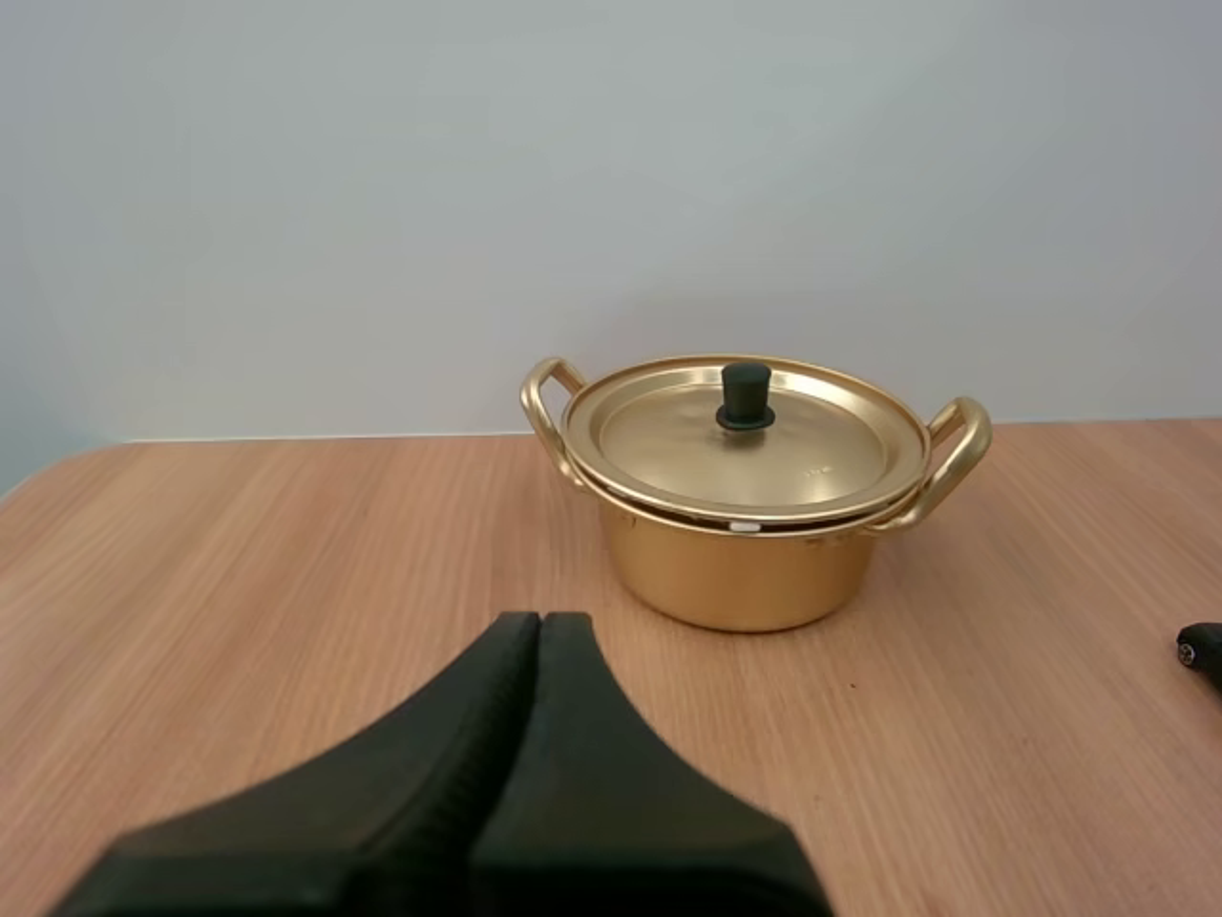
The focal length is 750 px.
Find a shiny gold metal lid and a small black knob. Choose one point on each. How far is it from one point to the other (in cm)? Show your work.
Shiny gold metal lid: at (766, 440), depth ≈ 33.4 cm
Small black knob: at (745, 381), depth ≈ 33.0 cm
Difference across the image ≈ 2.8 cm
Depth difference = 33.4 - 33.0 = 0.4 cm
Distance = sqrt(difference across the image^2 + depth difference^2) = sqrt(2.8^2 + 0.4^2) = 2.8 cm
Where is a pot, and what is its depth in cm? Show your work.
Position in the image: (749, 478)
Edges: (756, 358), (756, 629)
Size in pixels = 629 - 358 = 271 px
True size ≈ 12.1 cm
Depth = focal length * true size / size in pixels = 750 * 12.1 / 271 = 33.5 cm
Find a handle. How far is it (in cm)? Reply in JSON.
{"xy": [554, 367], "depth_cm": 38.0}
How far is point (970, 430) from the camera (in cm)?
31.0
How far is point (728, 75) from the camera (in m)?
0.400
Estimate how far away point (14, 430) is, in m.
0.493
